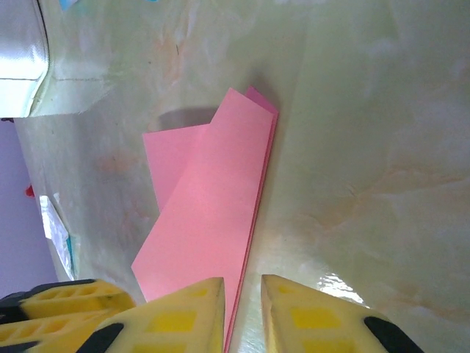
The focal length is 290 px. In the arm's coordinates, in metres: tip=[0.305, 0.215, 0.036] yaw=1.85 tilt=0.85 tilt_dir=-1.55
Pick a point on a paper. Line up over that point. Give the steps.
Paper: pixel (198, 240)
Going straight down, the gripper lands at: (288, 262)
Offset right in the picture ~ -0.051 m
Offset up in the picture ~ -0.006 m (measured parallel to the ground, though from here the point appears above the landing spot)
Picture right, in the arm's axes = (cos(yaw), sin(yaw)) = (cos(1.85), sin(1.85)) = (-0.276, 0.961)
Picture up, in the arm's axes = (-sin(yaw), cos(yaw)) = (-0.961, -0.276)
Move = offset right * picture right + offset up * picture up = -0.051 * (-0.276, 0.961) + (-0.006) * (-0.961, -0.276) = (0.020, -0.047) m
Target = tip + move = (0.305, 0.215) + (0.020, -0.047) = (0.325, 0.168) m
Distance to move = sqrt(0.020**2 + (-0.047)**2) = 0.051 m
Lined up already (within 0.02 m)? 0.051 >= 0.02, so no
